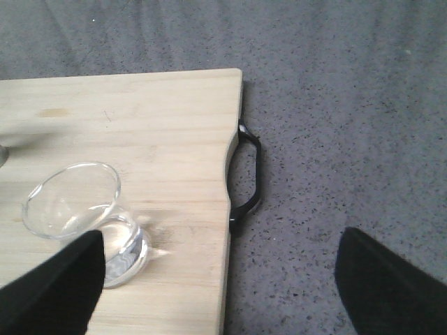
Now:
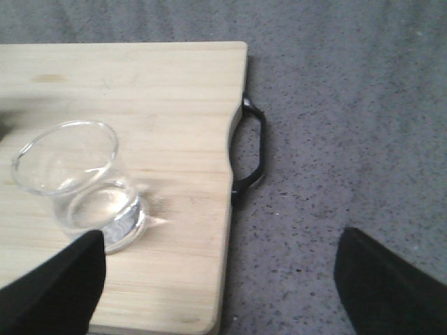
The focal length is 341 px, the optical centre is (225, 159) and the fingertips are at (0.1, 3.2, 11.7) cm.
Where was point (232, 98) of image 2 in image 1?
[228, 126]
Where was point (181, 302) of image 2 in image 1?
[184, 332]
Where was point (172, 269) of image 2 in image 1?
[174, 300]
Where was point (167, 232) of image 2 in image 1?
[168, 264]
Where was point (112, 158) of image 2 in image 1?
[115, 197]
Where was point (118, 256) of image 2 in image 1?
[122, 289]
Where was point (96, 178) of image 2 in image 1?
[101, 219]
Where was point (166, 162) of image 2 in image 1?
[166, 192]
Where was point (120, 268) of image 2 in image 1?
[124, 301]
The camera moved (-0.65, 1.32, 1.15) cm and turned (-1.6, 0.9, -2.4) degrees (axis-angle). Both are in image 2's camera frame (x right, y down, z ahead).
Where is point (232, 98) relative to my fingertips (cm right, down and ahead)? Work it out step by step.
In image 1: (228, 126)
Lens distortion: small
Corrected for the turn = (228, 126) rotated by (1.6, -0.9, 2.4) degrees = (224, 116)
Shift in y = 116 − 98 = 18 px
Pixels from centre = 116 − 159 = -43 px
Depth = (focal length × move down − pixels from centre × move ahead) / shift = (341 × 1.32 − (-43) × 1.15) / 18 = (450.12 − (-49.45)) / 18 = 499.57 / 18 = 27.8 cm
Right of the camera = (x − centre x) × depth / focal length = (232 − 225) × 27.8 / 341 = 0.6 cm
Down from the camera = (y − centre y) × depth / focal length = (98 − 159) × 27.8 / 341 = -5.0 cm
From the fingertips = (right, down, depth) − fingertips = (0.6, -5.0, 27.8) − (0.1, 3.2, 11.7) = (0.5, -8.2, 16.1) cm
Between the fingers? no
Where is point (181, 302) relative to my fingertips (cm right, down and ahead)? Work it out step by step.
In image 1: (184, 332)
Lens distortion: small, but the point shifts too little to triangulate reliably
Estimated depth ≈ 17.3 cm
Right of the camera = (x − centre x) × depth / focal length = (181 − 225) × 17.3 / 341 = -2.2 cm
Down from the camera = (y − centre y) × depth / focal length = (302 − 159) × 17.3 / 341 = 7.3 cm
From the fingertips = (right, down, depth) − fingertips = (-2.2, 7.3, 17.3) − (0.1, 3.2, 11.7) = (-2.3, 4.1, 5.6) cm
Between the fingers? no
